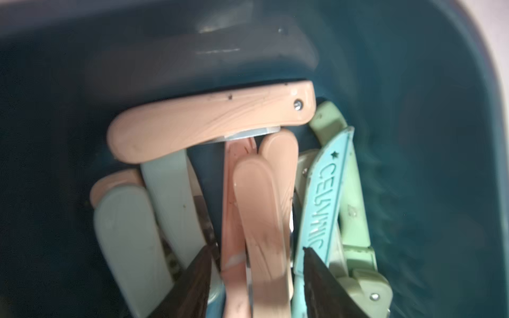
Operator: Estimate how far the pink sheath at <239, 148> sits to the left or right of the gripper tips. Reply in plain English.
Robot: The lateral move that lines the hand up with the pink sheath at <239, 148> is 0.008 metres left.
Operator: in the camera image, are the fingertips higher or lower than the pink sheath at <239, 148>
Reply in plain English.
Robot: The fingertips are lower in the camera image.
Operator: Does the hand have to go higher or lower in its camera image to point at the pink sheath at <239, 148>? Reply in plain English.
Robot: To point right at the pink sheath at <239, 148>, the image-frame shift for the gripper is up.
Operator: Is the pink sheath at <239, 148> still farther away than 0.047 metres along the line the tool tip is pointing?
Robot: No.
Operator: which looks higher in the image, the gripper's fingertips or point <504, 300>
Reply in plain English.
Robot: In the image, the gripper's fingertips appear higher than point <504, 300>.
